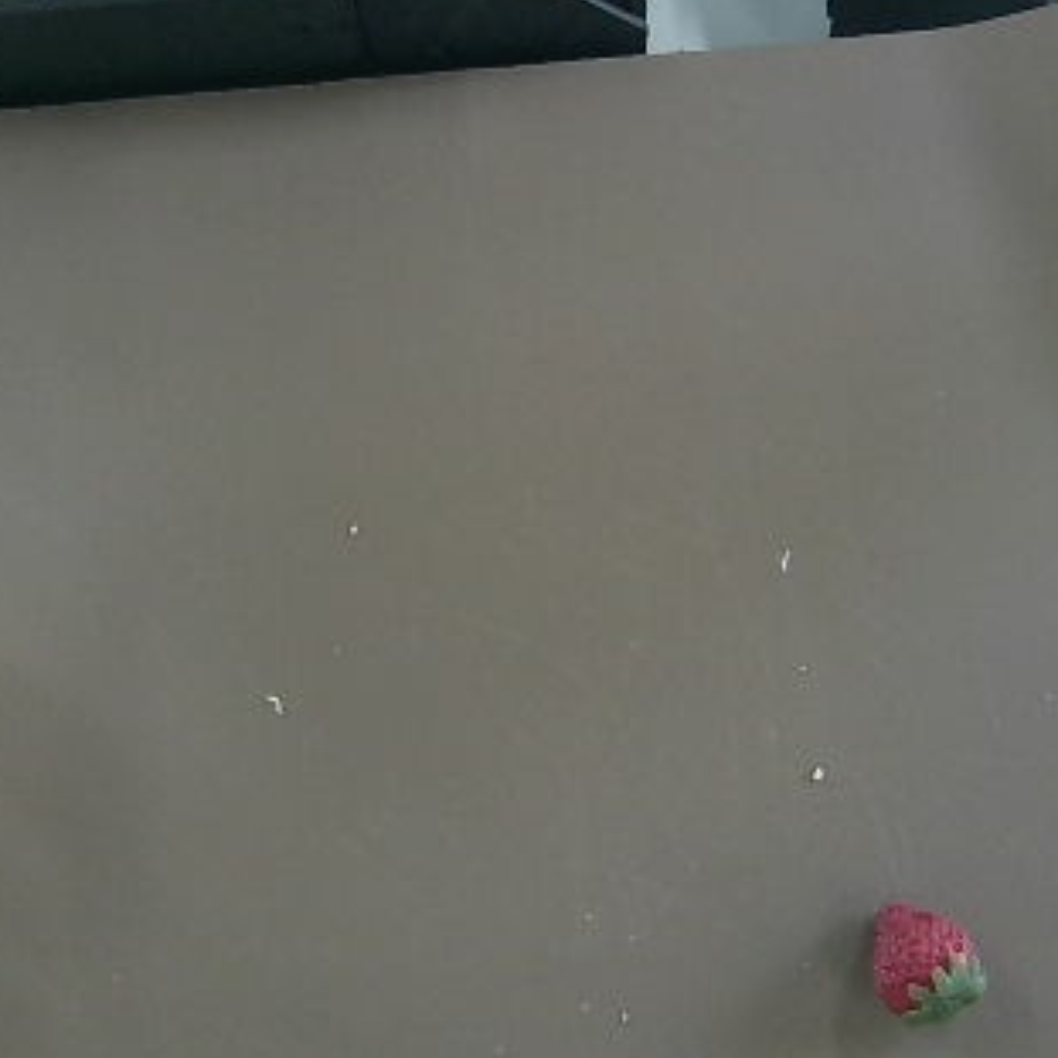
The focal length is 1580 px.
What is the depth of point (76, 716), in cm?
51.7
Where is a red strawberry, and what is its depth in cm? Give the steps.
Location: (930, 978)
Opposite edges: (930, 913), (930, 1022)
Size in the image = 1022 - 913 = 109 px
Actual size ~ 3.1 cm
Depth = focal length * actual size / size in the image = 1580 * 3.1 / 109 = 44.9 cm
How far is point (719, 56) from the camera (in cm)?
60.4
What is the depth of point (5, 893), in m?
0.497
